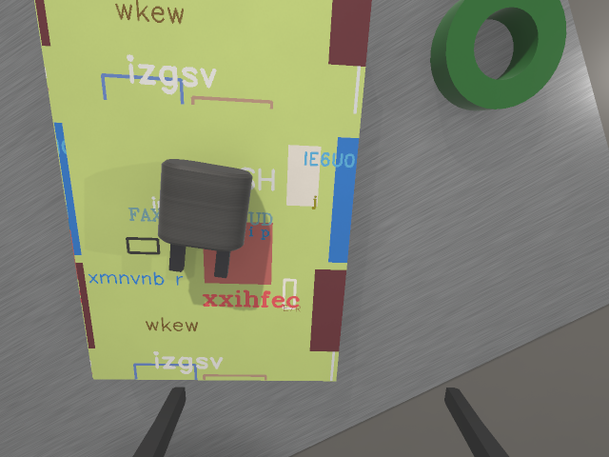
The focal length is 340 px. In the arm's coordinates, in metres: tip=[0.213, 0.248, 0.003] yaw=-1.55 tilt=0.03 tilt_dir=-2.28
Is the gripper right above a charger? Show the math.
Charger: pixel (203, 210)
Going straight down, the gripper lands at: (306, 300)
Gap right in the picture ≈ -0.049 m
Gap up in the picture ≈ 0.056 m
Picture right, in the arm's axes = (cos(yaw), sin(yaw)) = (cos(-1.55), sin(-1.55)) = (0.021, -1.000)
Picture up, in the arm's axes = (-sin(yaw), cos(yaw)) = (1.000, 0.021)
Move = gap right × picture right + gap up × picture up = -0.049 × (0.021, -1.000) + 0.056 × (1.000, 0.021) = (0.055, 0.050) m
Target = tip + move = (0.213, 0.248) + (0.055, 0.050) = (0.268, 0.298) m
Distance to move = √(0.055² + 0.050²) = 0.074 m
Lined up (within 0.02 m)? 0.074 ≥ 0.02, so no
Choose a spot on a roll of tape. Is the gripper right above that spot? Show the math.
Roll of tape: pixel (525, 66)
Going straight down, the gripper lands at: (306, 300)
Gap right in the picture ≈ 0.108 m
Gap up in the picture ≈ 0.126 m
Picture right, in the arm's axes = (cos(yaw), sin(yaw)) = (cos(-1.55), sin(-1.55)) = (0.021, -1.000)
Picture up, in the arm's axes = (-sin(yaw), cos(yaw)) = (1.000, 0.021)
Move = gap right × picture right + gap up × picture up = 0.108 × (0.021, -1.000) + 0.126 × (1.000, 0.021) = (0.128, -0.105) m
Target = tip + move = (0.213, 0.248) + (0.128, -0.105) = (0.341, 0.143) m
Distance to move = √(0.128² + (-0.105)²) = 0.166 m
Lined up (within 0.02 m)? 0.166 ≥ 0.02, so no
